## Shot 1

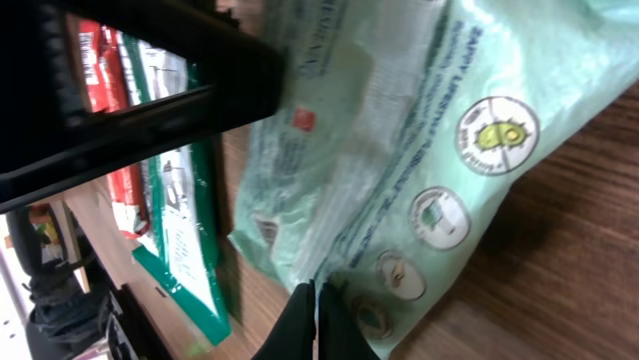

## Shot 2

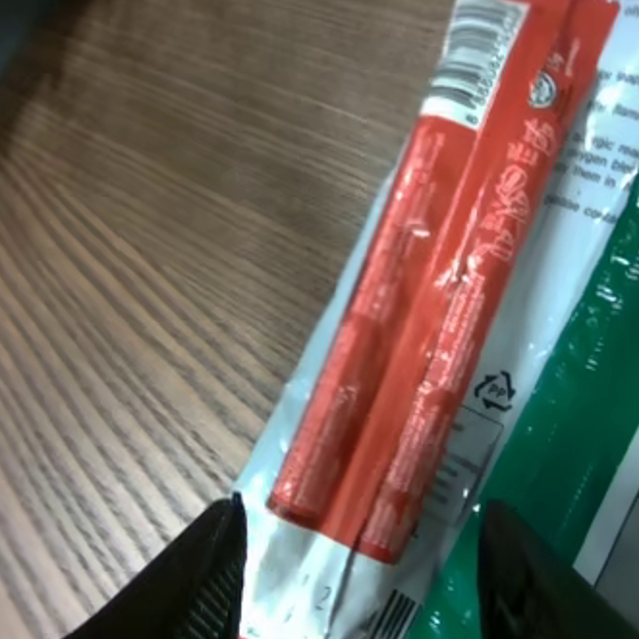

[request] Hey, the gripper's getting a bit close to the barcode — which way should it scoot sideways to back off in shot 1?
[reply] Right.
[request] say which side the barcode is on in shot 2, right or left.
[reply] Right.
